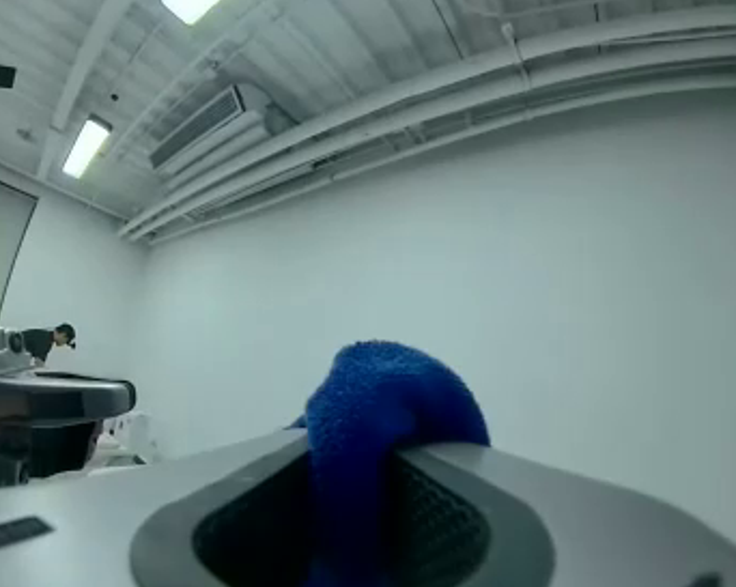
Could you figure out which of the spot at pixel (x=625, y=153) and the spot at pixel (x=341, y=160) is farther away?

spot at pixel (x=341, y=160)

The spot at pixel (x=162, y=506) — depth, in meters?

0.06

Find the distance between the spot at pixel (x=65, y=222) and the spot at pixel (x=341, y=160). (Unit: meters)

3.17

